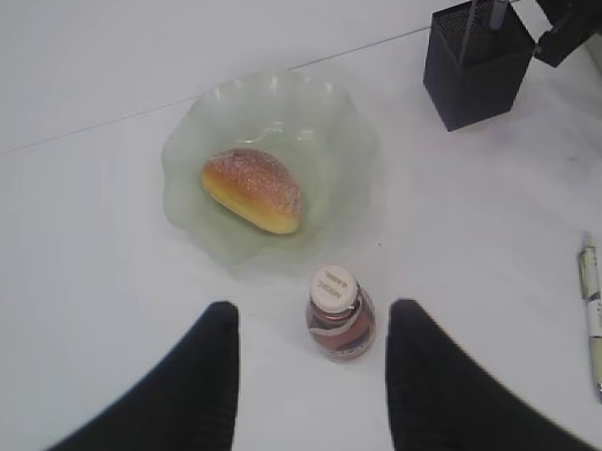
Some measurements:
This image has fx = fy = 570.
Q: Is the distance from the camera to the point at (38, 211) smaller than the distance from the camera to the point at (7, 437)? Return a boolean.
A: False
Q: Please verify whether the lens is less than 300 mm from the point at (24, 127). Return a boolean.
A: False
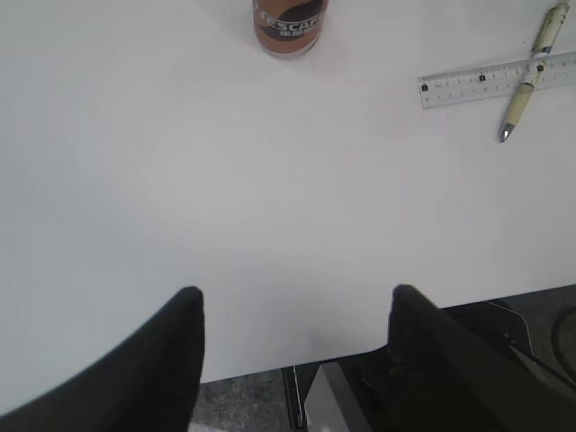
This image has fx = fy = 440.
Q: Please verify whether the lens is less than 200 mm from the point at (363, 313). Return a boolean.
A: False
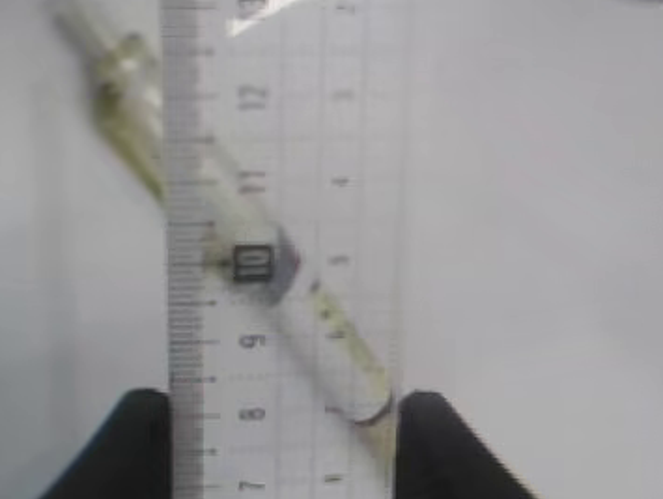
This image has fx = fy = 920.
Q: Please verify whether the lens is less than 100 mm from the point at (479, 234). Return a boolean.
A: False
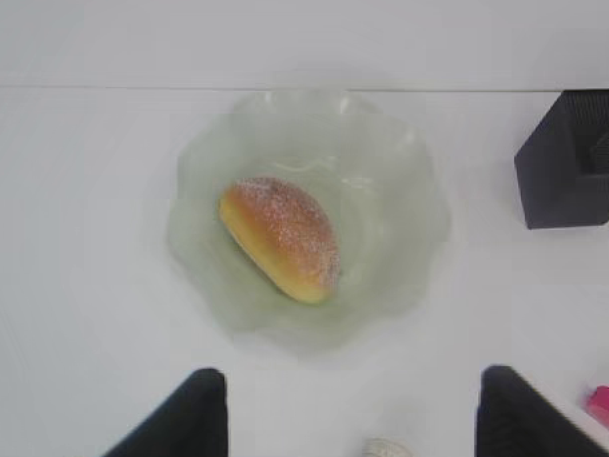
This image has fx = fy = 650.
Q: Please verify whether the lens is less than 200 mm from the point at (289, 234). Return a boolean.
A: False
